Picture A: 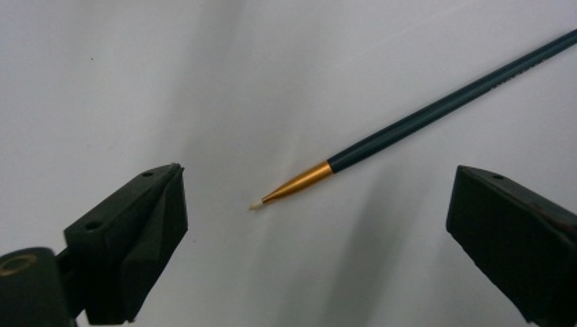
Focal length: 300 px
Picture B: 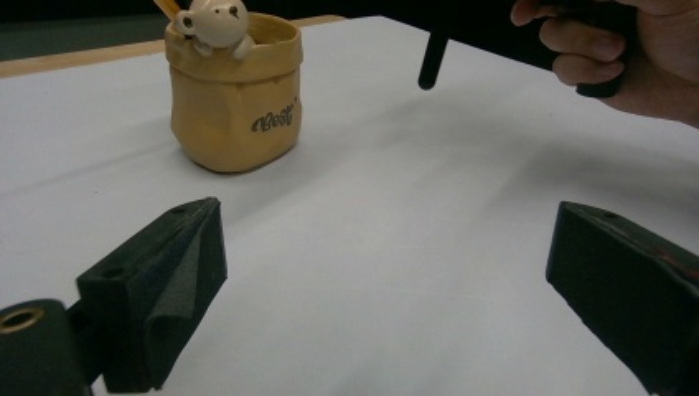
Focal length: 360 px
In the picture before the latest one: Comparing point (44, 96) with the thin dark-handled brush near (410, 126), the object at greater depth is point (44, 96).
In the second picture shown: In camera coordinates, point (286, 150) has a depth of 25.7 cm.
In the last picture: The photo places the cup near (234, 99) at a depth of 19.9 cm.
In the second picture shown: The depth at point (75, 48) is 132.6 cm.
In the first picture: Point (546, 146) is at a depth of 12.0 cm.
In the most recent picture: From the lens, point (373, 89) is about 36.0 cm away.
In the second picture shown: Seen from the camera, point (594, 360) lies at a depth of 15.9 cm.
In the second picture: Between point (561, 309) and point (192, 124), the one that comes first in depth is point (561, 309).
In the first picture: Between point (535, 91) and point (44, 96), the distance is 23.9 cm.
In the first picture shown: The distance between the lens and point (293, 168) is 13.9 cm.
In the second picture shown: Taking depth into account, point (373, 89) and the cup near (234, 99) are 19.2 cm apart.
